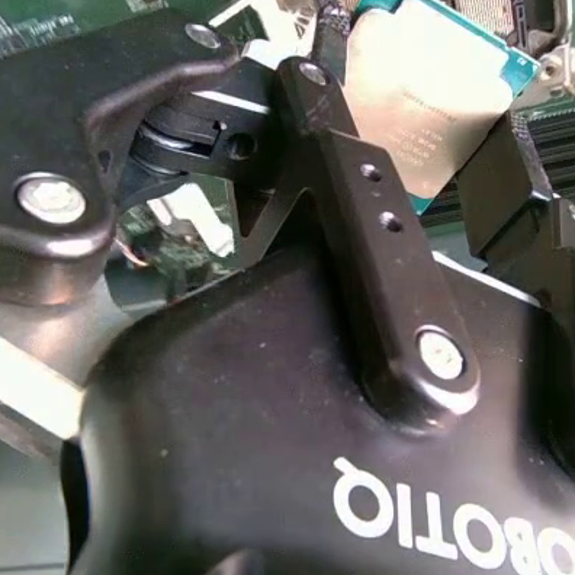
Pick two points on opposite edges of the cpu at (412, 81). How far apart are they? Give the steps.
Real size ≈ 4.0 cm
Edge pixels: (353, 31), (481, 140)
Apparent size = √((481 − 353)² + (140 − 31)²) = 168 px
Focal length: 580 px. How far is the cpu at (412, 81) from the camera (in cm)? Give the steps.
Depth = focal length × real size / apparent size = 580 × 4.0 / 168 = 13.8 cm
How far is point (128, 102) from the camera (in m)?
0.077
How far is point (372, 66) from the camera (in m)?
0.125
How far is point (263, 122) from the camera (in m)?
0.100
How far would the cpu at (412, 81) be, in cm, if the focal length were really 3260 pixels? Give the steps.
Depth = focal length × real size / apparent size = 3260 × 4.0 / 168 = 77.6 cm
